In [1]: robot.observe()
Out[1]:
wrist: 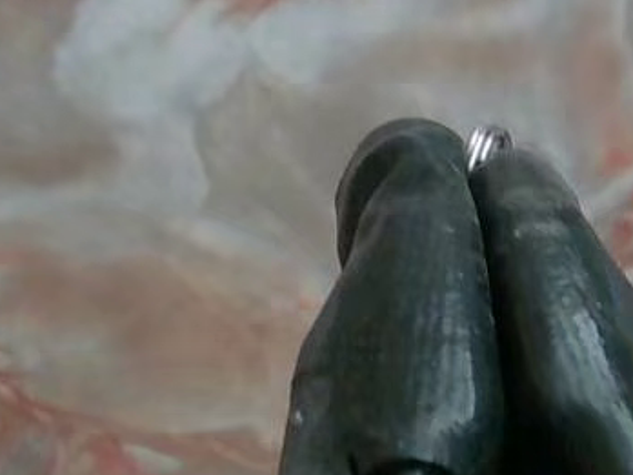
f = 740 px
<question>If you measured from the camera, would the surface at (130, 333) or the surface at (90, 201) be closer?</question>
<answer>Comparing how far the surface at (130, 333) and the surface at (90, 201) are from the camera, the nearer is the surface at (90, 201).</answer>
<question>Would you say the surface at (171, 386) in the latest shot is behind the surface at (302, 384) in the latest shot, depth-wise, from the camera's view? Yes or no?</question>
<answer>Yes</answer>
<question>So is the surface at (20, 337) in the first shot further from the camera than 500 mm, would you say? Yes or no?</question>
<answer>No</answer>
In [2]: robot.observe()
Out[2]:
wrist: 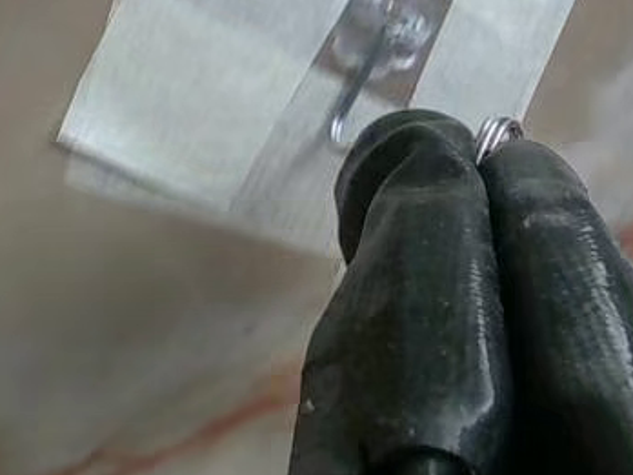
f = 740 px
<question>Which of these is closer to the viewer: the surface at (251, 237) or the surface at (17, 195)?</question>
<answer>Of the surface at (251, 237) and the surface at (17, 195), the lower depth value goes to the surface at (17, 195).</answer>
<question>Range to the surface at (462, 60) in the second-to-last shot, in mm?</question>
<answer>The surface at (462, 60) in the second-to-last shot is at a depth of 278 mm.</answer>
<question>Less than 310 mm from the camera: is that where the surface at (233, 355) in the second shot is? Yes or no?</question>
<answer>Yes</answer>
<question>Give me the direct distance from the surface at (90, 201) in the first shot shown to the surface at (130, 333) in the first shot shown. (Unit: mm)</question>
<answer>From the surface at (90, 201) in the first shot shown to the surface at (130, 333) in the first shot shown it is 65 mm.</answer>
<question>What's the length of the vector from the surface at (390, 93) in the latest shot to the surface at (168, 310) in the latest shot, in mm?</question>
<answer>The real-world distance between the surface at (390, 93) in the latest shot and the surface at (168, 310) in the latest shot is approximately 59 mm.</answer>
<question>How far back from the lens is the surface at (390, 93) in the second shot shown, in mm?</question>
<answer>The camera sees the surface at (390, 93) in the second shot shown at a depth of 142 mm.</answer>
